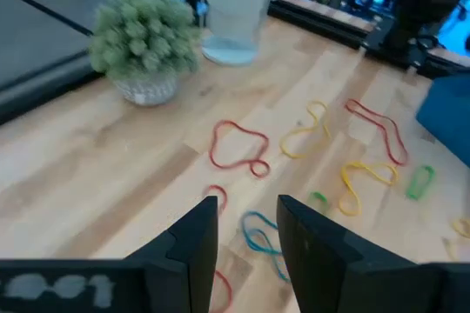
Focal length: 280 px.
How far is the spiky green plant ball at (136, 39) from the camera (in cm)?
34.7
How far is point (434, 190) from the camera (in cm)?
37.6
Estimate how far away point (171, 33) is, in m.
0.348
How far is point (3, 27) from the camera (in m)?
2.032
